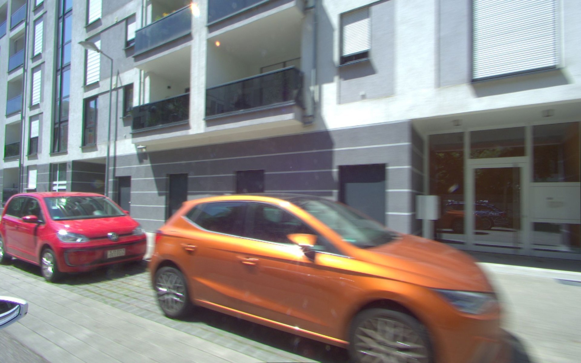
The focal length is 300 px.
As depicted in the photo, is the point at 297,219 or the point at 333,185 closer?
the point at 297,219

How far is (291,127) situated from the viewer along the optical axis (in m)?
8.22

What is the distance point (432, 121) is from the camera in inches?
298

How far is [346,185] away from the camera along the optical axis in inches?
291

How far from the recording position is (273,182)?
27.7ft

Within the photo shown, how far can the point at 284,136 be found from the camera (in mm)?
8270

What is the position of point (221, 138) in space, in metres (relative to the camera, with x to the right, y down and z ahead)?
(-2.25, -1.49, 9.57)

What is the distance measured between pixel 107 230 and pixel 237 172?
14.2ft

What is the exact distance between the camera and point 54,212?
6242mm

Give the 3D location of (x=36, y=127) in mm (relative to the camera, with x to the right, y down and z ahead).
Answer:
(-15188, -3400, 17712)

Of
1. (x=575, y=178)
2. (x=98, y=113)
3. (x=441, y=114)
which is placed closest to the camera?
(x=441, y=114)

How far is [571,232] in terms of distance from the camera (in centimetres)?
800

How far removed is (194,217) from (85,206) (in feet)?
14.6

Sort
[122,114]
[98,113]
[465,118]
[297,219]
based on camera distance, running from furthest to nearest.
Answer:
1. [98,113]
2. [122,114]
3. [465,118]
4. [297,219]

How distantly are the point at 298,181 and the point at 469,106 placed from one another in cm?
420

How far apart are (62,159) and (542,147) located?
69.1 feet

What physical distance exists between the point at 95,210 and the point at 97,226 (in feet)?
2.13

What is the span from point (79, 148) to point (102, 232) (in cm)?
1193

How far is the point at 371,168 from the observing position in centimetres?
710

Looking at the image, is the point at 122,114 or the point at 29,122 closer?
the point at 122,114

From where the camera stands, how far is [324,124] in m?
7.66

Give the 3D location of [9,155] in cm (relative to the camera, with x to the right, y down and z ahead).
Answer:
(-1896, -203, 2000)

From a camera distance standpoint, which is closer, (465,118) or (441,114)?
(441,114)
